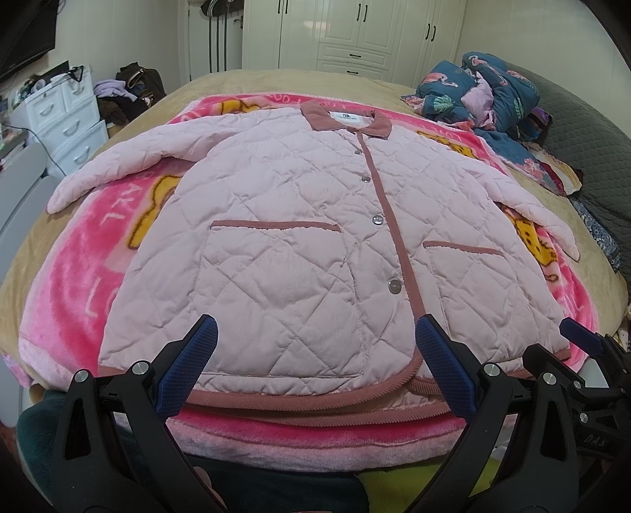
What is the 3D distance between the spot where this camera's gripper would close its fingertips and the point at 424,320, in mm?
59

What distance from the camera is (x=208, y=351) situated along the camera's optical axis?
97mm

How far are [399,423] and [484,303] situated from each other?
0.499 ft

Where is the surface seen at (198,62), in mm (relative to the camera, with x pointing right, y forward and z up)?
(-1558, 2216, 2500)

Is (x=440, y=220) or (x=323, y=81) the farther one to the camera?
(x=323, y=81)

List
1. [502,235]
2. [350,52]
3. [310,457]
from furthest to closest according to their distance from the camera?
[350,52], [502,235], [310,457]

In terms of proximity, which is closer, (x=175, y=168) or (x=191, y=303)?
(x=191, y=303)

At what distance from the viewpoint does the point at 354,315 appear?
0.659 ft

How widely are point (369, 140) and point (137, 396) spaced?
1.788 feet

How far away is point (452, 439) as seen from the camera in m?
0.161

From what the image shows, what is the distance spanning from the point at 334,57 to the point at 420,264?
2.686m

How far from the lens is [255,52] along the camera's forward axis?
1853mm

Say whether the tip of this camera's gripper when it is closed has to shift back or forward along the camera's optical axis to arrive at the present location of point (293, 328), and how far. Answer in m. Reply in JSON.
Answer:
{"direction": "forward", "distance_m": 0.054}

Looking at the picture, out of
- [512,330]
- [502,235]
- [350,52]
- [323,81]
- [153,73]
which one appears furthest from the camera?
[350,52]

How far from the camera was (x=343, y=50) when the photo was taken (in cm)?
190.2

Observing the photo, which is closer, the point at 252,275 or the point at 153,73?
the point at 252,275

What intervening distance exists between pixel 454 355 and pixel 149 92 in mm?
2249

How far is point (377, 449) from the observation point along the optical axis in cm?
15.5

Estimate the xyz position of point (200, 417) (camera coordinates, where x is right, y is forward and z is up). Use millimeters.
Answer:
(-94, 149, -137)

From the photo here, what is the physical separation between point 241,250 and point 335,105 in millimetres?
671

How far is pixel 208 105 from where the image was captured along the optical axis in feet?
1.746

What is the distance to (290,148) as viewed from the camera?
40.9 centimetres

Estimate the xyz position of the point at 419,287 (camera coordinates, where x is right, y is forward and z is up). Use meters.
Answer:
(0.106, 0.230, -0.037)

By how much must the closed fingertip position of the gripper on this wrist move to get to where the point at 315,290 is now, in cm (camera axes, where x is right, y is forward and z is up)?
(0.0, 7.8, 0.1)

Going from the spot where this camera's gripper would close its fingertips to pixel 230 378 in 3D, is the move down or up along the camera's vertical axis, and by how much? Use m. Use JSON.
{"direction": "down", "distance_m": 0.063}

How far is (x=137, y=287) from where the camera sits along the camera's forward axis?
194 mm

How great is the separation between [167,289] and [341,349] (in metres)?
0.167
